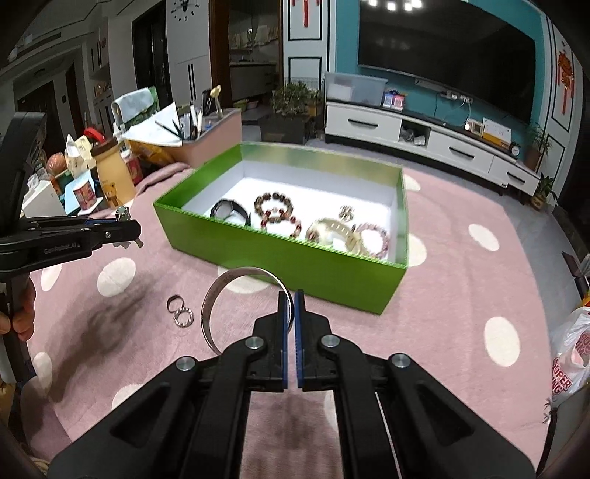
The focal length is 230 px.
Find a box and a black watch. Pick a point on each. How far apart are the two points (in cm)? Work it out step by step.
Box: at (320, 182), depth ≈ 36.8 cm
Black watch: at (224, 208), depth ≈ 31.4 cm
Offset in the image plane ≈ 15.3 cm
Depth offset = 36.8 − 31.4 = 5.4 cm
Total distance = √(offset in the image plane² + depth offset²) = √(15.3² + 5.4²) = 16.2 cm
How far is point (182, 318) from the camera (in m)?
0.208
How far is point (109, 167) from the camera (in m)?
0.315
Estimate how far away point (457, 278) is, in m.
0.238
